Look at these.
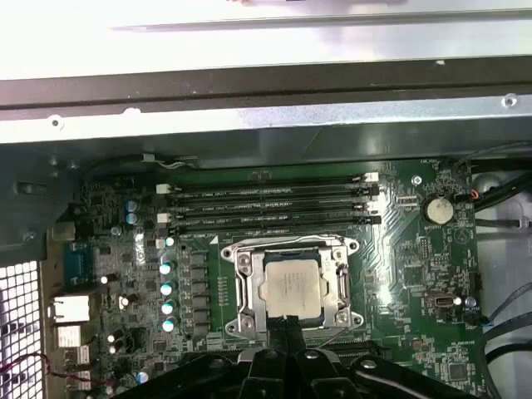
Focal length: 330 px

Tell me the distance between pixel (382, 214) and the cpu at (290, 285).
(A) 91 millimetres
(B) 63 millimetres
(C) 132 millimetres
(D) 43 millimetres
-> A
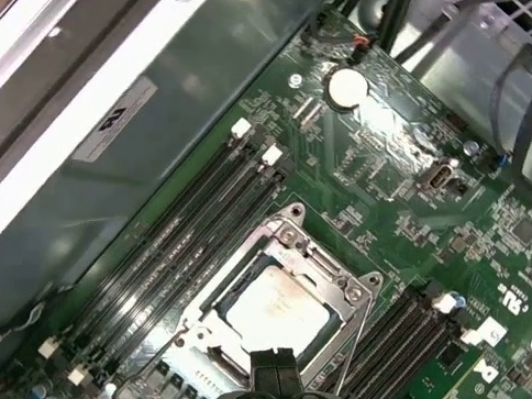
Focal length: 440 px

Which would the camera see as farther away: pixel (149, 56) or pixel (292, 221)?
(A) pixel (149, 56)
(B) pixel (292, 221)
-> B
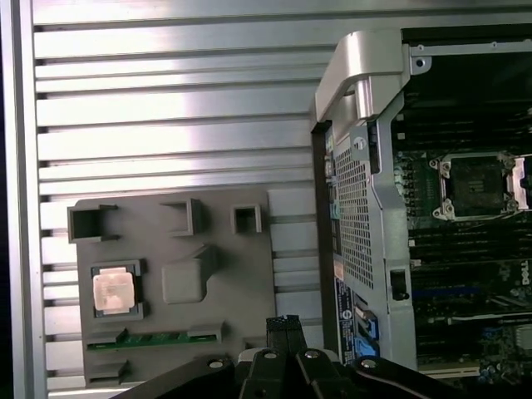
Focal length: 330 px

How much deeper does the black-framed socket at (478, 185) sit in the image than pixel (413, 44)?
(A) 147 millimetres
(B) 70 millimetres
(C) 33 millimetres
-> A
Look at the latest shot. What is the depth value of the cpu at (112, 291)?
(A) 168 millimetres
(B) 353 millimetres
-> B
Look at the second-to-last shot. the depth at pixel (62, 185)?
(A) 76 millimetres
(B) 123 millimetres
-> B
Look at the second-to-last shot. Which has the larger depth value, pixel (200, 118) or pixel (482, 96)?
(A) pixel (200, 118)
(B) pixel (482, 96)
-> B
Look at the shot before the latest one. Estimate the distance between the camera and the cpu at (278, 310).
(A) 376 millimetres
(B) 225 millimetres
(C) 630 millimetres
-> B
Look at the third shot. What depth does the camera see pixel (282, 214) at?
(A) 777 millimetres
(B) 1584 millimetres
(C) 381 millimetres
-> C
